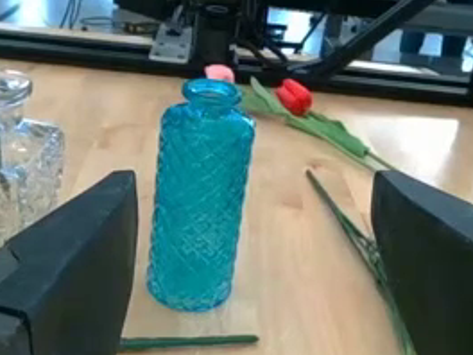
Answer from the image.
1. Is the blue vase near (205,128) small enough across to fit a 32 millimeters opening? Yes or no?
No.
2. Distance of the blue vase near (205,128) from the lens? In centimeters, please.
About 31.0 centimeters.
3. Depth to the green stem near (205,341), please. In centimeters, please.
About 32.4 centimeters.
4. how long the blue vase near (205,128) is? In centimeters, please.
About 13.6 centimeters.
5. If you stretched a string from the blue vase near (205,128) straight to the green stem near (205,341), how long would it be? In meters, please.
About 0.121 meters.
